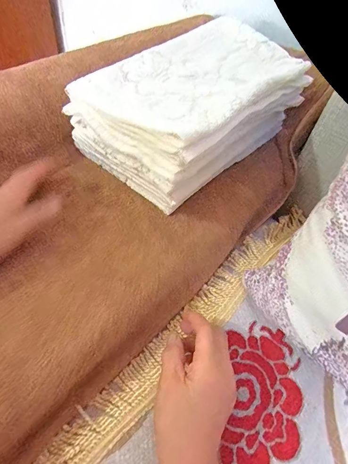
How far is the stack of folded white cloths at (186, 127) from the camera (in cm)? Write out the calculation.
Edges: (96, 164), (266, 37)
Physical span ≈ 32.6 cm
Span in the image = sqrt((266 - 96)^2 + (164 - 37)^2) = 212 px
Focal length ≈ 320 px
Depth = focal length * physical span / span in the image = 320 * 32.6 / 212 = 49.2 cm
